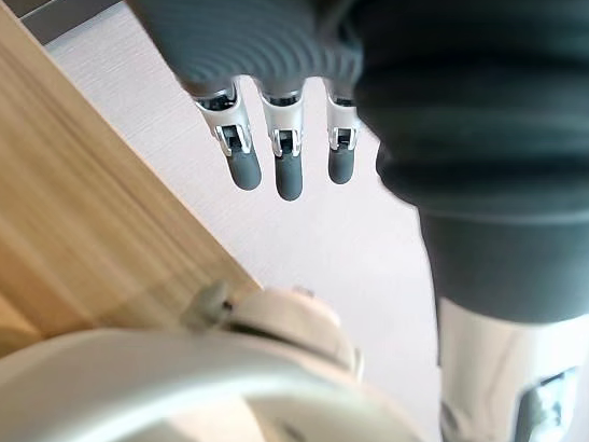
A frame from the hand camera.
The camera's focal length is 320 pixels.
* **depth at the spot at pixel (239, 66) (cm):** 7.0
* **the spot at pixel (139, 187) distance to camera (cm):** 15.5
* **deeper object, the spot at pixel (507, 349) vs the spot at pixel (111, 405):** spot at pixel (111, 405)
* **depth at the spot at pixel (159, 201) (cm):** 15.7
